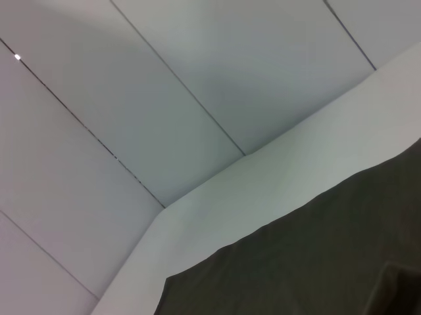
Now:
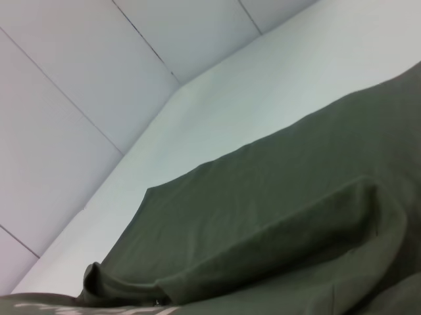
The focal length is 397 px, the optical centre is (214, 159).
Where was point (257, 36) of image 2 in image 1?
[241, 157]
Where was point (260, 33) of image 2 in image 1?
[244, 155]
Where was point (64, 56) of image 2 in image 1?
[31, 193]
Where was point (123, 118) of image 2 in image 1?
[98, 254]
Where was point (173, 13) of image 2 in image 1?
[152, 137]
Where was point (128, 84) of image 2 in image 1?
[104, 215]
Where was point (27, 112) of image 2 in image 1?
out of view
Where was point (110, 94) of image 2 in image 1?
[83, 228]
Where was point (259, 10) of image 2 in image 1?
[242, 131]
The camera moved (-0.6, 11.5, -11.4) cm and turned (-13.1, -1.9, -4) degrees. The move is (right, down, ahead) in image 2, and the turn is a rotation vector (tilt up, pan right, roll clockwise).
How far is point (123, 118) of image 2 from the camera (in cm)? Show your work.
Same point in image 1: (98, 254)
Lens distortion: small
Corrected for the turn = (98, 254) rotated by (13.1, 1.9, 4) degrees = (112, 154)
Disparity in y = 154 - 118 = 36 px
Pixels from centre = 154 - 159 = -5 px
Depth = (focal length · move down - pixels from centre · move ahead) / disparity = (397 · 11.5 - (-5) · (-11.4)) / 36 = (4565.5 - 57) / 36 = 4508.5 / 36 = 125.2 cm
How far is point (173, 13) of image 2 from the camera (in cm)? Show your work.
Same point in image 1: (152, 137)
Lens distortion: small
Corrected for the turn = (152, 137) rotated by (13.1, 1.9, 4) degrees = (168, 39)
Disparity in y = 39 - 13 = 26 px
Pixels from centre = 39 - 159 = -120 px
Depth = (focal length · move down - pixels from centre · move ahead) / disparity = (397 · 11.5 - (-120) · (-11.4)) / 26 = (4565.5 - 1368) / 26 = 3197.5 / 26 = 123.0 cm
